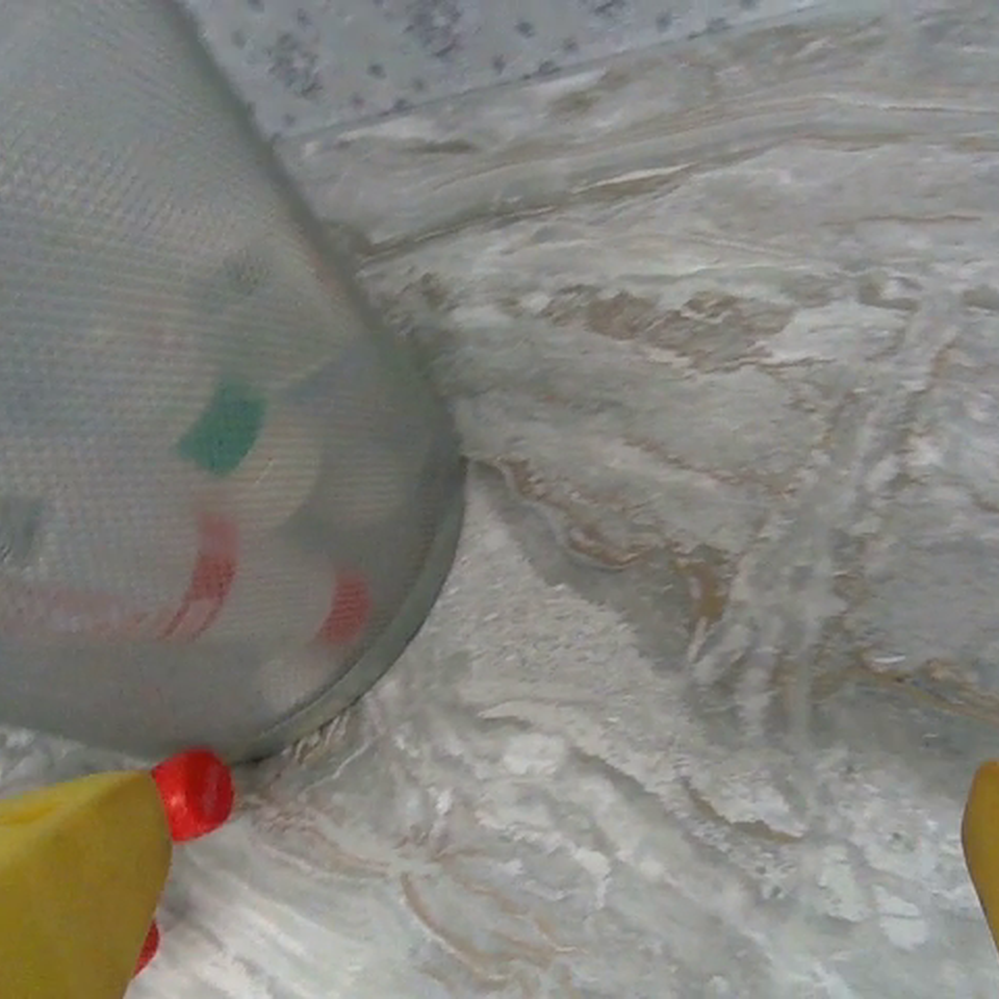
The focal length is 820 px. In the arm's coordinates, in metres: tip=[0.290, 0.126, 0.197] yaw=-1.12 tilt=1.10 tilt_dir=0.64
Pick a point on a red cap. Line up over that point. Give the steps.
Red cap: at (196, 791)
Where the gripper would land: (792, 961)
Error right in the picture ≈ -0.188 m
Error up in the picture ≈ 0.058 m
Picture right, in the arm's axes = (cos(yaw), sin(yaw)) = (cos(-1.12), sin(-1.12)) = (0.436, -0.900)
Picture up, in the arm's axes = (-sin(yaw), cos(yaw)) = (0.900, 0.436)
Move = error right * picture right + error up * picture up = -0.188 * (0.436, -0.900) + 0.058 * (0.900, 0.436) = (-0.030, 0.194) m
Target = tip + move = (0.290, 0.126) + (-0.030, 0.194) = (0.260, 0.320) m
Distance to move = sqrt((-0.030)^2 + 0.194^2) = 0.196 m
Lined up to begin with (within 0.02 m)? 0.196 >= 0.02, so no
